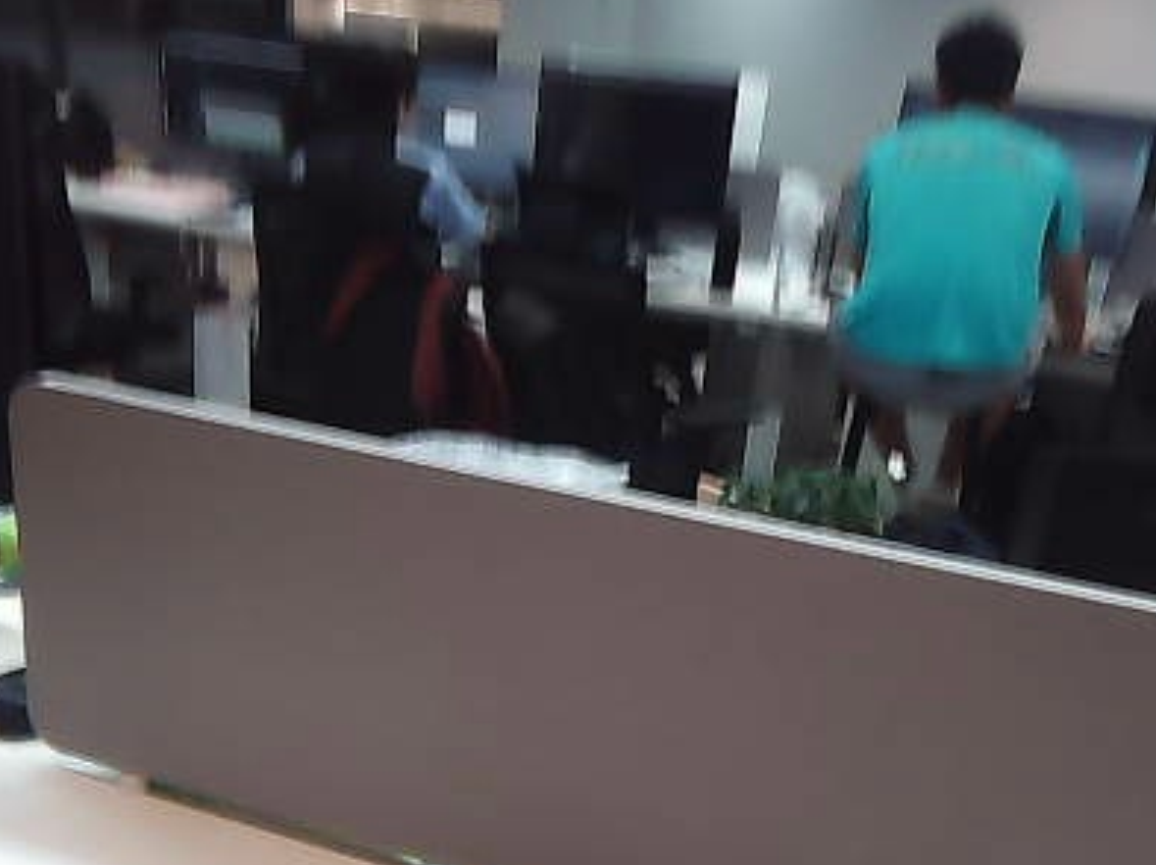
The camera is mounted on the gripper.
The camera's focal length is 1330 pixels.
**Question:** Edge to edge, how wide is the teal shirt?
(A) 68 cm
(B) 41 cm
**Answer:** B

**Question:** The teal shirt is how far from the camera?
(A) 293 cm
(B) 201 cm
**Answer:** A

